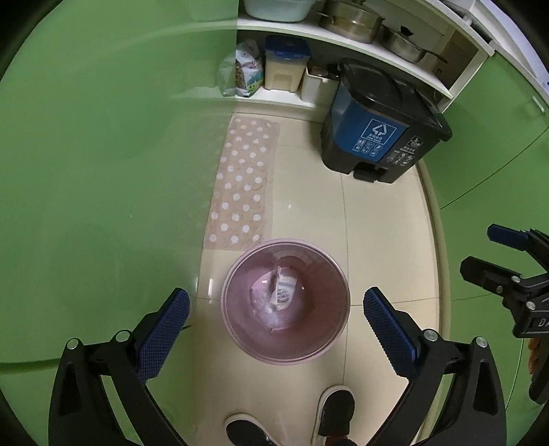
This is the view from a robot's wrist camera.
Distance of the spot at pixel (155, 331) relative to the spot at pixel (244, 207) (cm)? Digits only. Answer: 62.4
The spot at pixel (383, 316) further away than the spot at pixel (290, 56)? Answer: No.
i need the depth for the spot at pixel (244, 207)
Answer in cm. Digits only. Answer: 68.1
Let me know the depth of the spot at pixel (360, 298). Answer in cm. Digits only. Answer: 62.9
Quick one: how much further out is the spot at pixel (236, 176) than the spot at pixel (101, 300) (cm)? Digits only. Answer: 54.0
